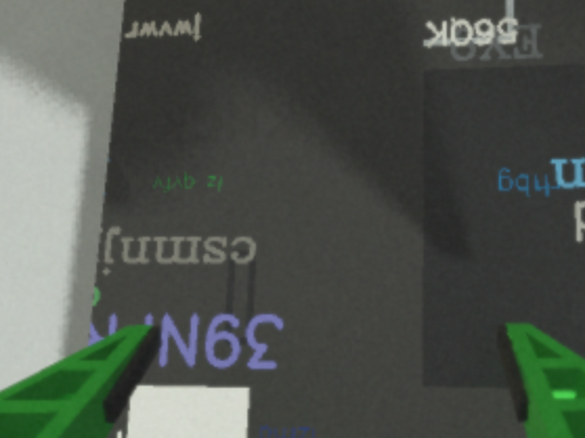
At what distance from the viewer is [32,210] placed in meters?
0.20

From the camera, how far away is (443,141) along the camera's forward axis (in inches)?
6.11

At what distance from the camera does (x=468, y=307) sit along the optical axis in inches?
5.79

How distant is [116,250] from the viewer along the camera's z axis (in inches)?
6.76

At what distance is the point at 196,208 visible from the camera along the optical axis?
168 millimetres

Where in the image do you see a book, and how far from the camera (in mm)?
(372, 187), 158 mm

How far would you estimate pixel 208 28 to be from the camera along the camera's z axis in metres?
0.18

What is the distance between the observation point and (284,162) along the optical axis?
165 millimetres
